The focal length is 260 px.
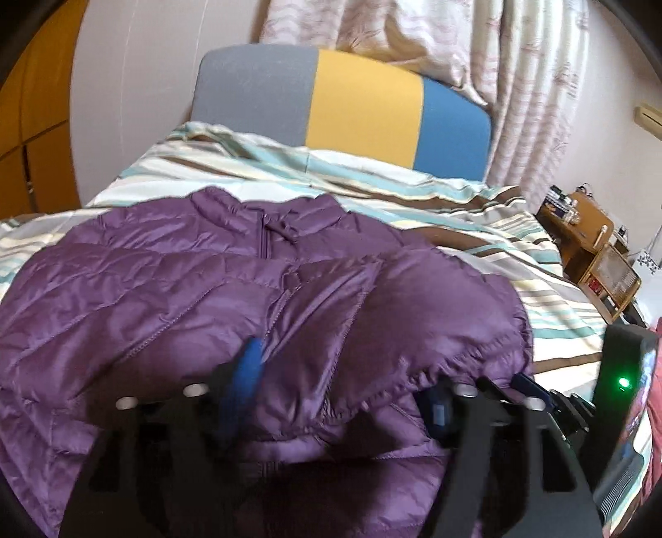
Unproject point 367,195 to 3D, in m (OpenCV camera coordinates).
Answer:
(0.094, -0.210, 0.635)

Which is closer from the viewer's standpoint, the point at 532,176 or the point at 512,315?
the point at 512,315

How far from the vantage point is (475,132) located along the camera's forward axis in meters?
0.811

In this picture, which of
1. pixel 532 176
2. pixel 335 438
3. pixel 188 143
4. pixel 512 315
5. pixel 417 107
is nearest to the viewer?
pixel 335 438

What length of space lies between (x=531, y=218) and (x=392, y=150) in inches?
22.47

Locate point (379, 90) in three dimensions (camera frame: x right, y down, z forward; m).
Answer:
(0.159, -0.616, 0.674)

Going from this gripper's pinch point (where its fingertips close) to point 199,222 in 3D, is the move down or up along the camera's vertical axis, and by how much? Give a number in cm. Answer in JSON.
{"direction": "up", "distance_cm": 9.0}

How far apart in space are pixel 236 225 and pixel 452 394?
0.239m

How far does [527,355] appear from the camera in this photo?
201mm

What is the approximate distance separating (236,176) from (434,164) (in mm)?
710

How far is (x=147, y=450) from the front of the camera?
0.144 ft

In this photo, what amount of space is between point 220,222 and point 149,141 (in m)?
1.118

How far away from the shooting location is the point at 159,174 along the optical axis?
409 mm

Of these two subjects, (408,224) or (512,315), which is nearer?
(512,315)

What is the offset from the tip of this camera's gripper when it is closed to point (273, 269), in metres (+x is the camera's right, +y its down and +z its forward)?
(-0.044, -0.040, 0.061)

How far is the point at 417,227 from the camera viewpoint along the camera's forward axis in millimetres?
370

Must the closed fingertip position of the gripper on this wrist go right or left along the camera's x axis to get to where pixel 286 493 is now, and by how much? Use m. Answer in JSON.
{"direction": "left", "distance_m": 0.022}

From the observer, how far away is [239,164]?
51.8cm

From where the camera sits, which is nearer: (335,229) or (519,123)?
(335,229)

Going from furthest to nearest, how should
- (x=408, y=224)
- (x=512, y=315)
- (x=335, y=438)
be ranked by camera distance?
(x=408, y=224), (x=512, y=315), (x=335, y=438)

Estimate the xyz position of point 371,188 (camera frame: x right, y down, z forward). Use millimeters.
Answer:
(123, -266, 736)

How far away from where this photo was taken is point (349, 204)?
41.6 centimetres

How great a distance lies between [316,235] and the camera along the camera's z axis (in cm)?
26.0

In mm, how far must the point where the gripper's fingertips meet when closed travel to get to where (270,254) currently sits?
128

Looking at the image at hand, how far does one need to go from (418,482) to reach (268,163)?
28.54 inches

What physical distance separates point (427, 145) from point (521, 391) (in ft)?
2.842

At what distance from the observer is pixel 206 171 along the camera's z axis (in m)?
0.467
